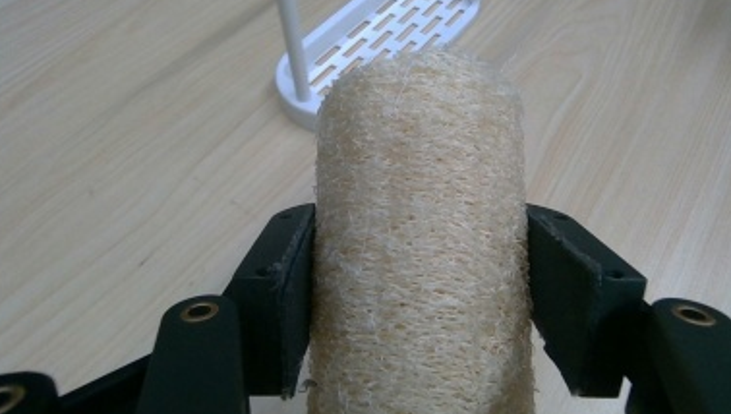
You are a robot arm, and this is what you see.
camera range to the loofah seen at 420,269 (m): 0.075
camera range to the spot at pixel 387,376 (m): 0.072
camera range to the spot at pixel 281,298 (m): 0.070
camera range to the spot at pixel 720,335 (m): 0.059
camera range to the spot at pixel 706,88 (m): 0.247
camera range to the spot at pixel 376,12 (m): 0.286
